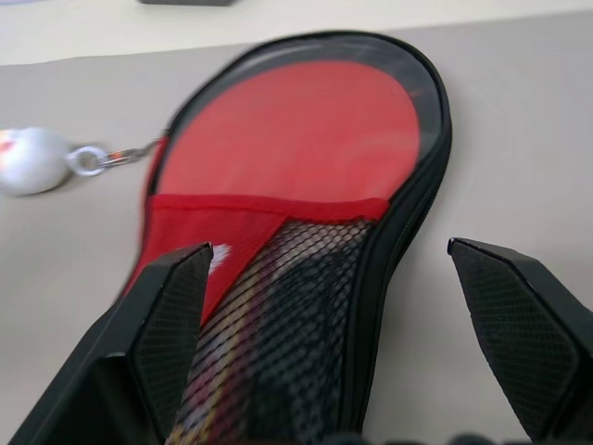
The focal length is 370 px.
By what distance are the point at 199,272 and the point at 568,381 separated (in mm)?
79

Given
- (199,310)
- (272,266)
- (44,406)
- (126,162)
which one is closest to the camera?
(44,406)

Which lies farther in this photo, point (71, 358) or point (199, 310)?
point (199, 310)

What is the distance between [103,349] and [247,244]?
123 millimetres

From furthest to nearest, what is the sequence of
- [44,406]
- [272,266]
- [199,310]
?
1. [272,266]
2. [199,310]
3. [44,406]

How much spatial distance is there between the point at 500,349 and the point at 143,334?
0.073 m

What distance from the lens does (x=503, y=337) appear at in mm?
77

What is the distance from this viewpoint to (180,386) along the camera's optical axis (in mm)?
77

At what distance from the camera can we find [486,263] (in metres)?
0.085

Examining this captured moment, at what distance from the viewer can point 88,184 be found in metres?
0.270

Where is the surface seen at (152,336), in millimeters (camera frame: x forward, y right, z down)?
(64, -25, 20)

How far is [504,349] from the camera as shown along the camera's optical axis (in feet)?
0.253

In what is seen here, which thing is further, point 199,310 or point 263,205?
point 263,205

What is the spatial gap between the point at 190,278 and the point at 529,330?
0.072 m

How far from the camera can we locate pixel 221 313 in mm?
161

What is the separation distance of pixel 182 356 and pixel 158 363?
12mm

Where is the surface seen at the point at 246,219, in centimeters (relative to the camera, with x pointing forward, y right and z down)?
(19.2, -2.4, -0.2)

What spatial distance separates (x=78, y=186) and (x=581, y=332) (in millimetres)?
300

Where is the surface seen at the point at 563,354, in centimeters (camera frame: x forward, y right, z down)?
(6.1, 4.6, 2.2)

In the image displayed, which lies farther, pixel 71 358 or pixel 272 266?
pixel 272 266

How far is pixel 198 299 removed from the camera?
0.092 metres

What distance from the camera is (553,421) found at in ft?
0.210

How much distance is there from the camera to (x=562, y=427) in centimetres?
6.2
